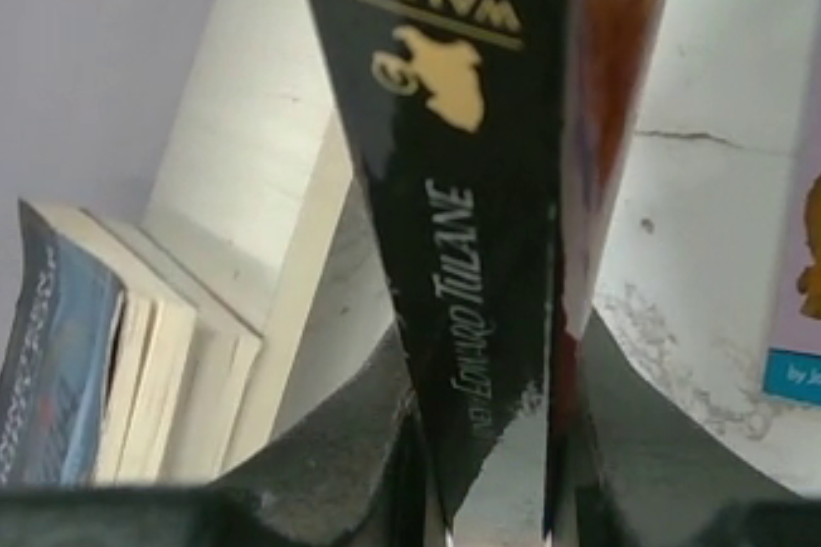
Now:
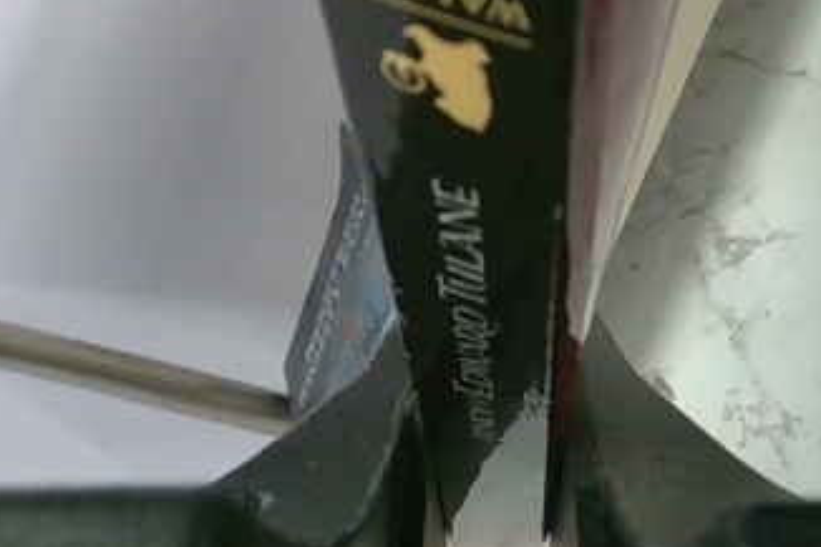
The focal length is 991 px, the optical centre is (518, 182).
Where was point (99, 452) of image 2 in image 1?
out of view
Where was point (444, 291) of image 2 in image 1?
on the gripper
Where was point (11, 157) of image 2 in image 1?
out of view
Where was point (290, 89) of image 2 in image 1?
out of view
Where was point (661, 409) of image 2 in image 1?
on the gripper
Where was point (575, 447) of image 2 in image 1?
on the gripper
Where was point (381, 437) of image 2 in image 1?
on the gripper
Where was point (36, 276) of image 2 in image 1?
out of view
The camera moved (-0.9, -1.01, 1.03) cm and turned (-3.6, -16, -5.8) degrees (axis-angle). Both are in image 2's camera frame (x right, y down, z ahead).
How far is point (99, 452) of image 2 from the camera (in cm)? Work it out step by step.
Same point in image 1: out of view, so can't triangulate
Depth by eye ≈ 61.0 cm
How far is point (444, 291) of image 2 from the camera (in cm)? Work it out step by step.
Same point in image 1: it moves with the camera, so can't triangulate
Depth by eye ≈ 7.4 cm
